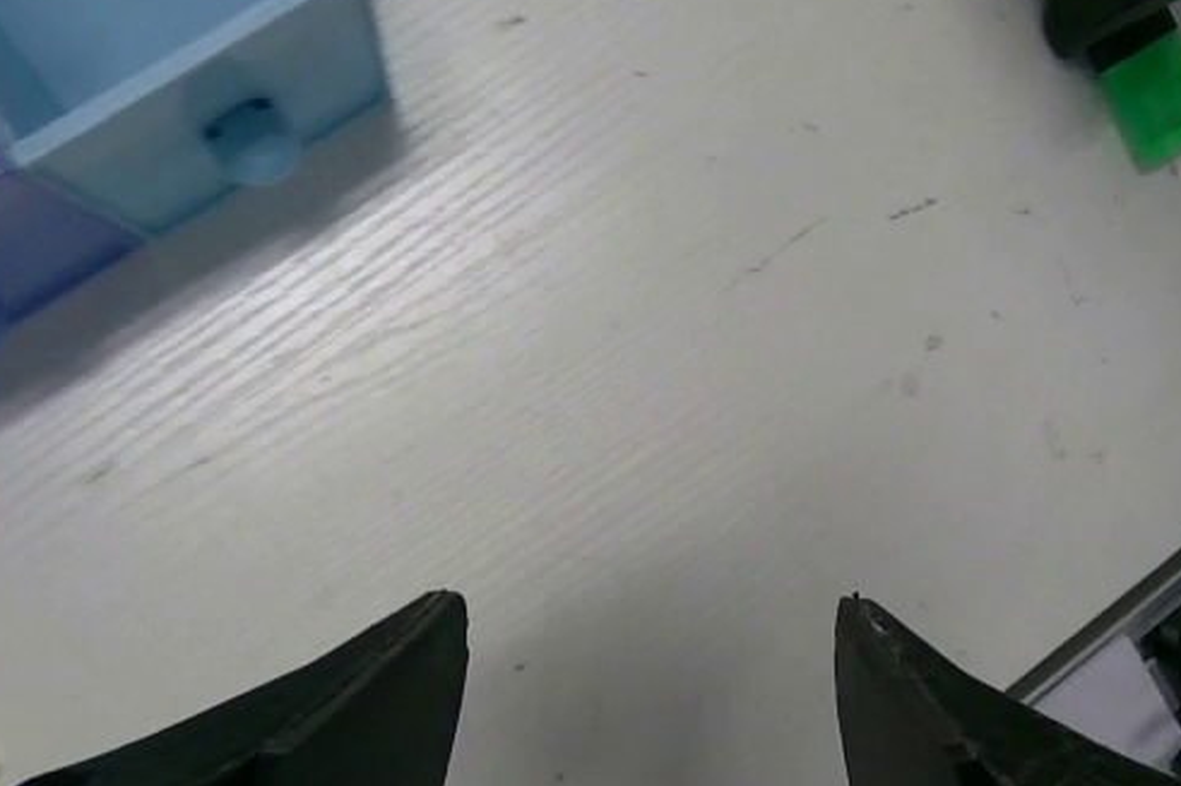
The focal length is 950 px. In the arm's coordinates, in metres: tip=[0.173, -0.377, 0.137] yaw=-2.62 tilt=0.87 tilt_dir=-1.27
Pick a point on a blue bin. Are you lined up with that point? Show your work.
Blue bin: pixel (155, 68)
Going straight down, the gripper lands at: (553, 553)
Offset right in the image ≈ -0.082 m
Offset up in the image ≈ 0.097 m
Image right, in the arm's axes = (cos(yaw), sin(yaw)) = (cos(-2.62), sin(-2.62)) = (-0.867, -0.498)
Image up, in the arm's axes = (-sin(yaw), cos(yaw)) = (0.498, -0.867)
Move = offset right × image right + offset up × image up = -0.082 × (-0.867, -0.498) + 0.097 × (0.498, -0.867) = (0.119, -0.043) m
Goal = tip + move = (0.173, -0.377) + (0.119, -0.043) = (0.292, -0.420) m
Distance to move = √(0.119² + (-0.043)²) = 0.127 m
Lined up (within 0.02 m)? 0.127 ≥ 0.02, so no
